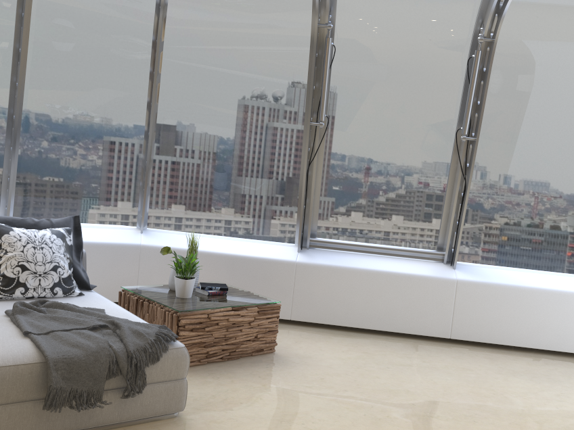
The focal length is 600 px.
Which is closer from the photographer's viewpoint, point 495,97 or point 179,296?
point 179,296

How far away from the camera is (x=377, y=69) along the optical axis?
5623mm

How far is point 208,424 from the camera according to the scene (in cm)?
337

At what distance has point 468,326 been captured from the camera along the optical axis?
5.65m

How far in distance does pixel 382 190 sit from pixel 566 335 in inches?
87.2

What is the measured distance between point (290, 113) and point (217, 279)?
5.81 feet

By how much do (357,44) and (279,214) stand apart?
1860 mm

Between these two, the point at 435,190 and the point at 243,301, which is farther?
the point at 435,190

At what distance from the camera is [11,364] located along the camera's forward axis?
113 inches

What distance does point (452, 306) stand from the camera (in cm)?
566

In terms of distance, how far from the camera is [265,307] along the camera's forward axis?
187 inches

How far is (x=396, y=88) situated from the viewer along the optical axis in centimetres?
565

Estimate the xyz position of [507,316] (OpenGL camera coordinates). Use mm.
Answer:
(2084, -958, -5611)

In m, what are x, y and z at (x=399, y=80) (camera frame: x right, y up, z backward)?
(1.05, 1.26, -5.63)

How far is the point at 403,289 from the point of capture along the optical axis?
5700 mm

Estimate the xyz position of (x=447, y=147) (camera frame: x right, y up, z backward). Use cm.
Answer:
(155, 65, -578)

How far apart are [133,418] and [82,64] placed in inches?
141

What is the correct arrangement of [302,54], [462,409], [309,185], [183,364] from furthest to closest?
[309,185]
[302,54]
[462,409]
[183,364]

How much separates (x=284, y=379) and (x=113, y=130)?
3.12 meters

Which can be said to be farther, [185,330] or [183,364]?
[185,330]

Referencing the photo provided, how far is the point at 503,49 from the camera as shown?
17.7 ft

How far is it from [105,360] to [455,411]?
2.28 m

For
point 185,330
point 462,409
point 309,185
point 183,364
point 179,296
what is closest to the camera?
point 183,364
